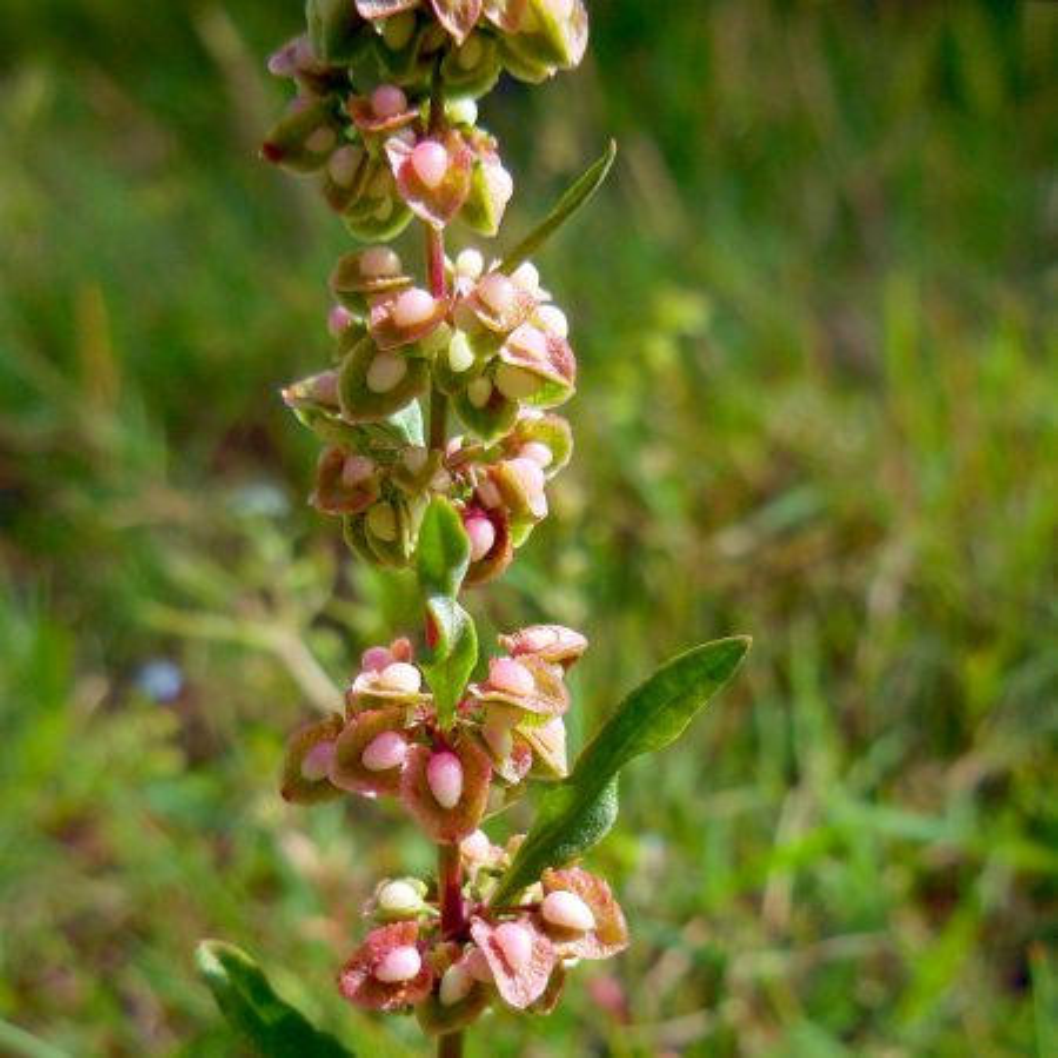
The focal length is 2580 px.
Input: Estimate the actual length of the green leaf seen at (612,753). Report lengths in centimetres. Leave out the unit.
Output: 1.7
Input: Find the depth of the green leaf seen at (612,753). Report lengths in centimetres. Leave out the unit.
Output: 12.5
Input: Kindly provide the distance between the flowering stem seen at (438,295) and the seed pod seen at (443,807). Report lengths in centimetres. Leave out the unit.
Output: 2.4
